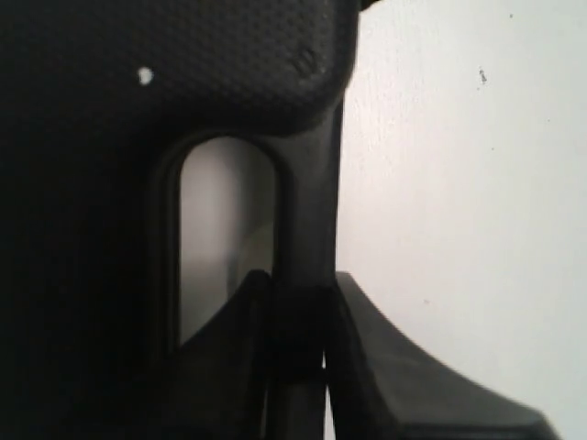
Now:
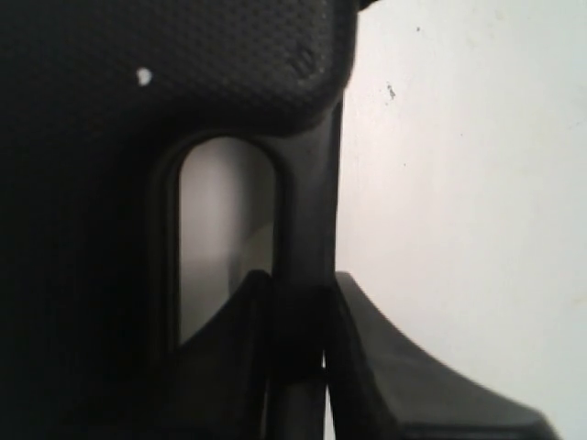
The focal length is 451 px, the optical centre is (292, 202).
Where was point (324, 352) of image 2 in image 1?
on the gripper
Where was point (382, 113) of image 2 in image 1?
[473, 97]
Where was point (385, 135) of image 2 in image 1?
[475, 119]
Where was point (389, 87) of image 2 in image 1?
[480, 72]
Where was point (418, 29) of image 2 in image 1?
[510, 16]
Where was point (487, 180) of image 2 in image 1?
[570, 165]
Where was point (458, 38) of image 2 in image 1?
[547, 26]
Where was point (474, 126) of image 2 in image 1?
[560, 111]
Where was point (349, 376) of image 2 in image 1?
on the gripper
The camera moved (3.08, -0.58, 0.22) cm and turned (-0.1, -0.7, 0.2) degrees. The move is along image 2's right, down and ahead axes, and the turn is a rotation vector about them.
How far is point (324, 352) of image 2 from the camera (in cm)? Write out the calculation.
Match in image 1: it moves with the camera, so can't triangulate
Estimated depth: about 7.7 cm
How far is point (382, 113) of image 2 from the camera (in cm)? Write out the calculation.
Match in image 1: (473, 97)
Lens distortion: small
With the camera's turn undone = (473, 97) rotated by (0.1, 0.7, -0.2) degrees = (479, 95)
Disparity in x = 479 - 382 = 97 px
Pixels from centre = 479 - 292 = 187 px
Depth = (focal length * move right - pixels from centre * move ahead) / disparity = (451 * 3.08 - 187 * 0.22) / 97 = (1389.08 - 41.14) / 97 = 1347.94 / 97 = 13.9 cm
